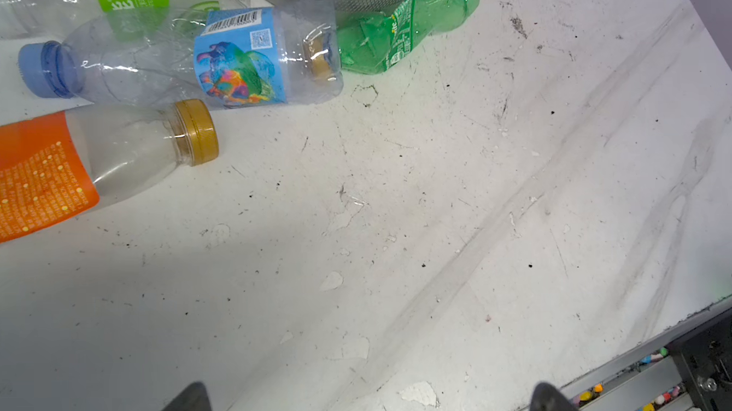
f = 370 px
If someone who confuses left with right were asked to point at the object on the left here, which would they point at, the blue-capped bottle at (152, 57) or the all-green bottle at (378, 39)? the all-green bottle
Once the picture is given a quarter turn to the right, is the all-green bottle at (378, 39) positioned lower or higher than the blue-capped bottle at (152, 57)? lower
